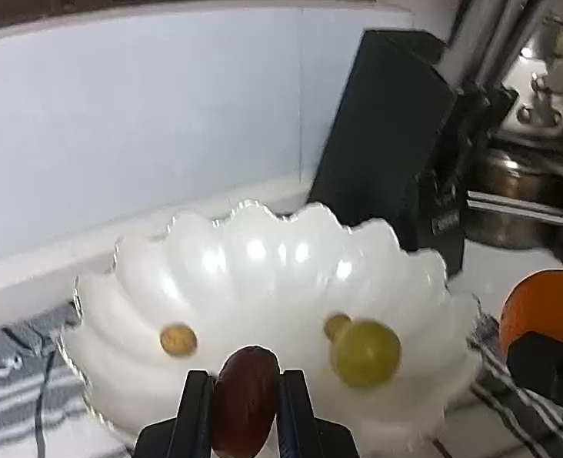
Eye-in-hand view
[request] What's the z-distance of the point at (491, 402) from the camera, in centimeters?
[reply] Roughly 31.6 cm.
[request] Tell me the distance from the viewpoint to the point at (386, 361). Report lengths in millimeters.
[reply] Somewhere near 304 mm.
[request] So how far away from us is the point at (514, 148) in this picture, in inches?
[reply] The camera is 17.9 in from the point at (514, 148).
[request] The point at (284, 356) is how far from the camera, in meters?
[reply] Its depth is about 0.352 m.
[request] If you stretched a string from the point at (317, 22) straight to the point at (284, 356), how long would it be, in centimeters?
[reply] That's roughly 34.5 cm.
